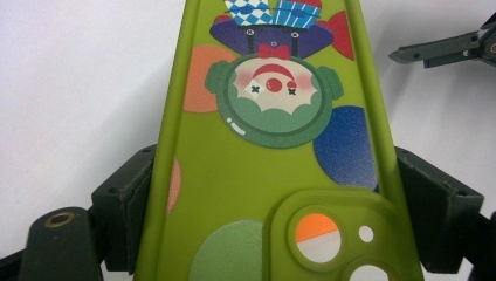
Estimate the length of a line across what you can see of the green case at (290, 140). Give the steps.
Physical span ~ 6.9 cm
Edge pixels: (159, 140), (391, 140)
Apparent span = 391 - 159 = 232 px
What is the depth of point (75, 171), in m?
0.172
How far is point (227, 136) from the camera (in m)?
0.076
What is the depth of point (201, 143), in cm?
7.5
